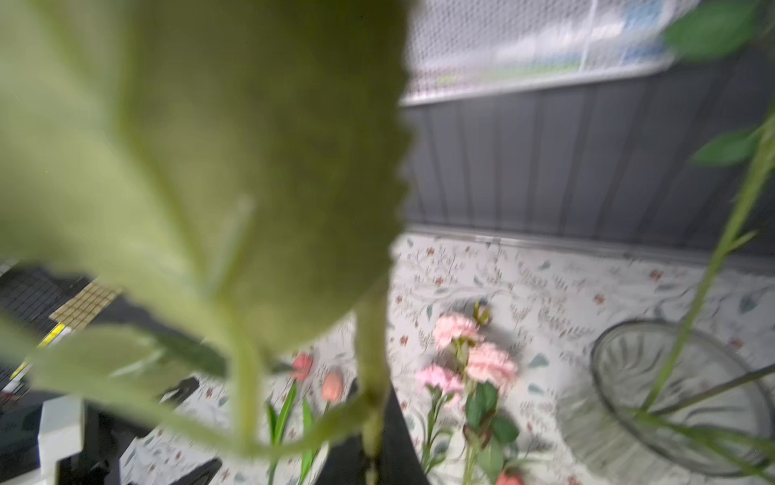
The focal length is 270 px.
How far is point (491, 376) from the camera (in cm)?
38.3
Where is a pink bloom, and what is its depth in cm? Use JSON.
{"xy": [491, 366], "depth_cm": 38.9}
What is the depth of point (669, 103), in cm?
31.8
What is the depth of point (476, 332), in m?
0.432
